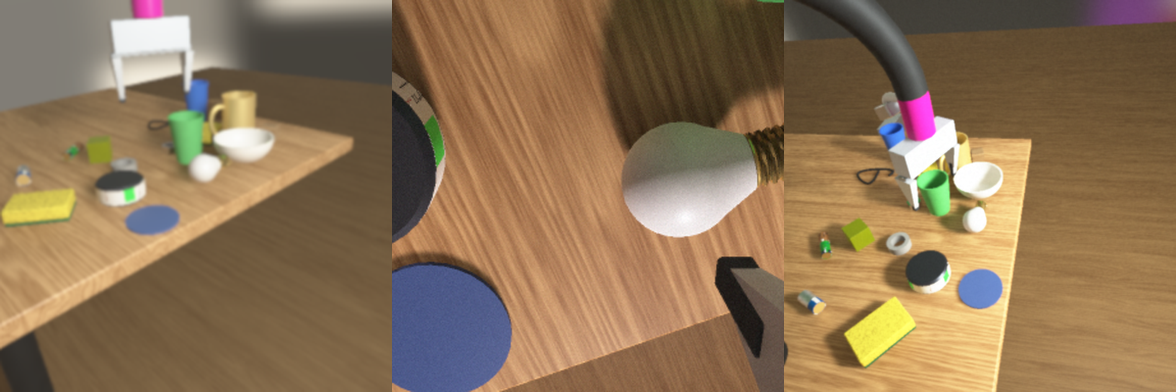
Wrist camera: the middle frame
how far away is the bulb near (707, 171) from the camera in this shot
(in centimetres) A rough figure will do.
approx. 26 cm
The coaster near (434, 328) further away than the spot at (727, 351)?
no
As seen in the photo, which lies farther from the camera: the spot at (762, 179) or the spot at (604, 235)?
the spot at (604, 235)
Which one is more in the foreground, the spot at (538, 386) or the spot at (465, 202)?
the spot at (465, 202)
